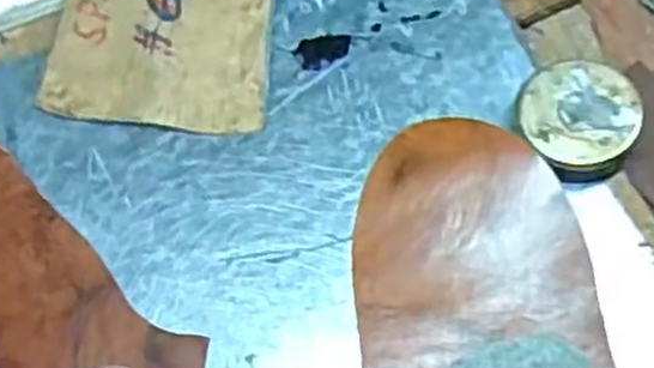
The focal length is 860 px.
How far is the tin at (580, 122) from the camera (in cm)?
55.0
